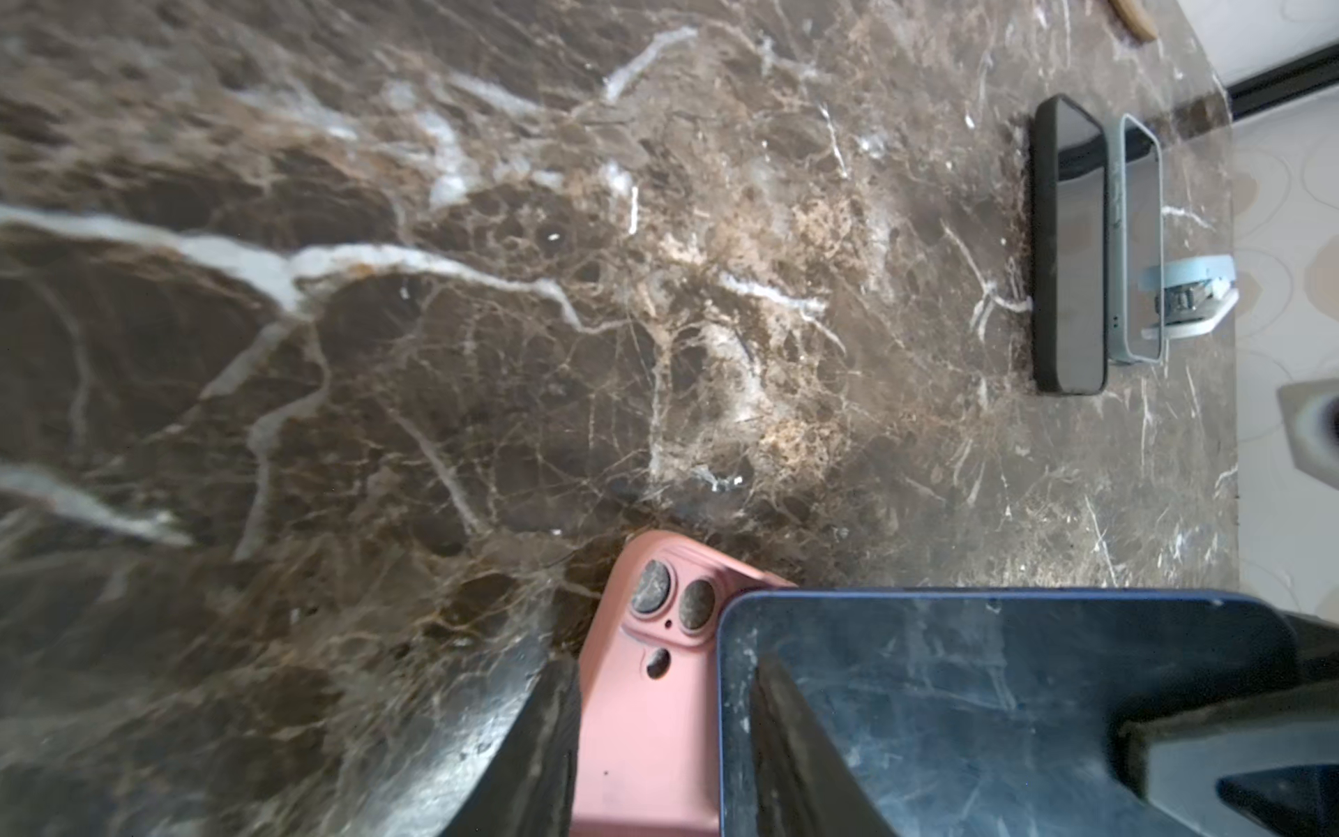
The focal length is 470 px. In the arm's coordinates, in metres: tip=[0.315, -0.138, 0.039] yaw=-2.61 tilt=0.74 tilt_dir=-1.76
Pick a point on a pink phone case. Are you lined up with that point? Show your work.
Pink phone case: at (648, 757)
Spot straight below the gripper: (602, 641)
Offset right in the picture ≈ 0.015 m
Offset up in the picture ≈ -0.031 m
Picture right, in the arm's axes = (cos(yaw), sin(yaw)) = (cos(-2.61), sin(-2.61)) = (-0.862, -0.507)
Picture up, in the arm's axes = (-sin(yaw), cos(yaw)) = (0.507, -0.862)
Move = offset right * picture right + offset up * picture up = 0.015 * (-0.862, -0.507) + (-0.031) * (0.507, -0.862) = (-0.029, 0.019) m
New position = tip + move = (0.315, -0.138) + (-0.029, 0.019) = (0.286, -0.119) m
Distance to move = sqrt((-0.029)^2 + 0.019^2) = 0.035 m
Lined up (within 0.02 m)? 0.035 >= 0.02, so no
